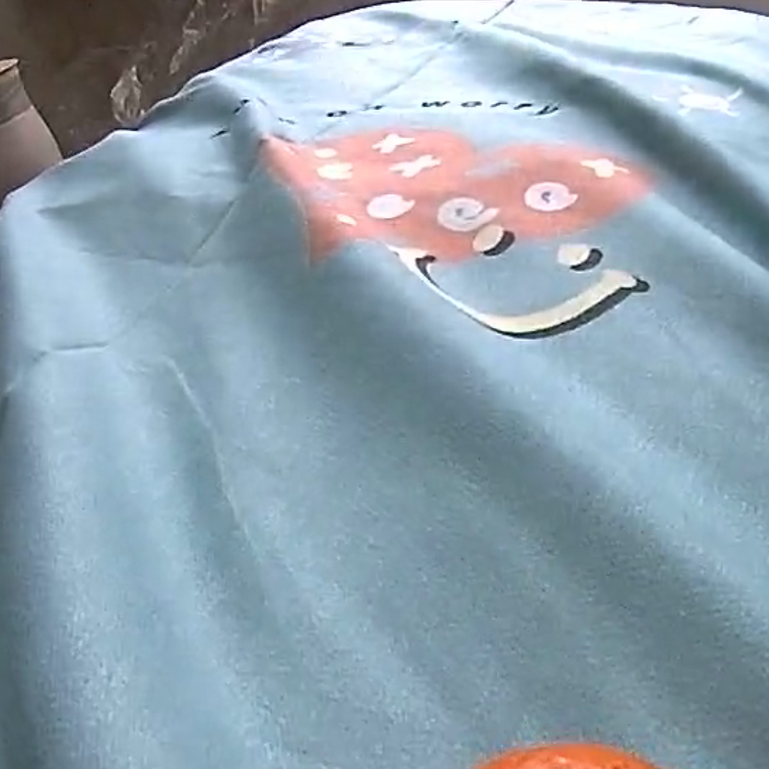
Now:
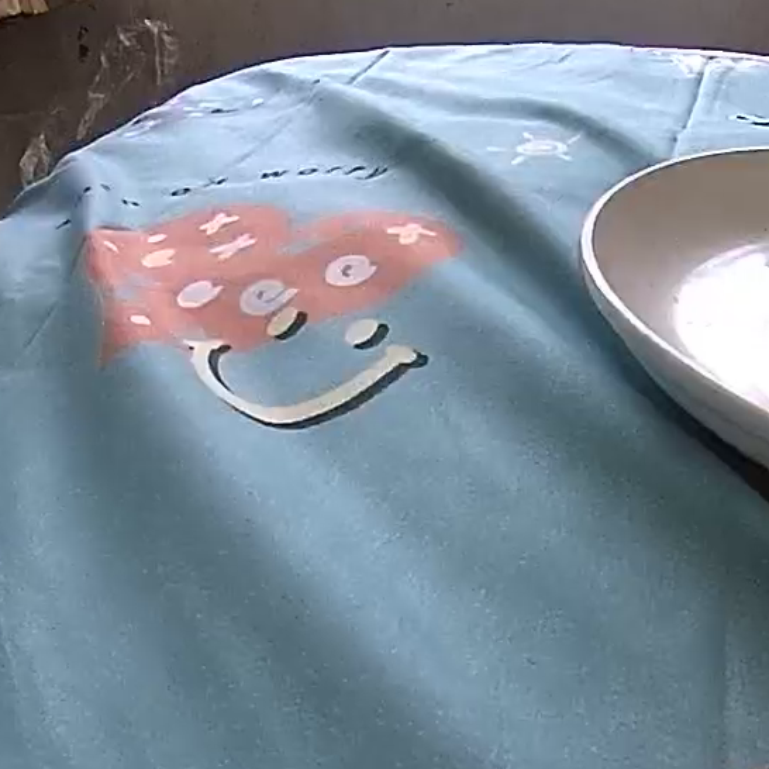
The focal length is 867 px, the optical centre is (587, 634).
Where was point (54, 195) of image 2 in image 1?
[197, 109]
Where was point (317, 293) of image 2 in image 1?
[520, 215]
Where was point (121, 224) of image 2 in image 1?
[287, 136]
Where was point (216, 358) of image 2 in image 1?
[424, 266]
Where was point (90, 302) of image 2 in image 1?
[284, 200]
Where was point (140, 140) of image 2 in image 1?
[273, 65]
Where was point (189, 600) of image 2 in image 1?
[450, 490]
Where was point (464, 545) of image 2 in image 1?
[721, 459]
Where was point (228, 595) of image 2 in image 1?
[494, 487]
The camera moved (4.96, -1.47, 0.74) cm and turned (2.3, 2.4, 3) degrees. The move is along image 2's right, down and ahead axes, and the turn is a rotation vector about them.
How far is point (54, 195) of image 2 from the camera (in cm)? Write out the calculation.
In image 1: (197, 109)
Lens distortion: too large to triangulate
Depth by eye: about 34.6 cm
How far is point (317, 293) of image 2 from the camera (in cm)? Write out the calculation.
In image 1: (520, 215)
Lens distortion: too large to triangulate
Depth by eye: about 26.8 cm
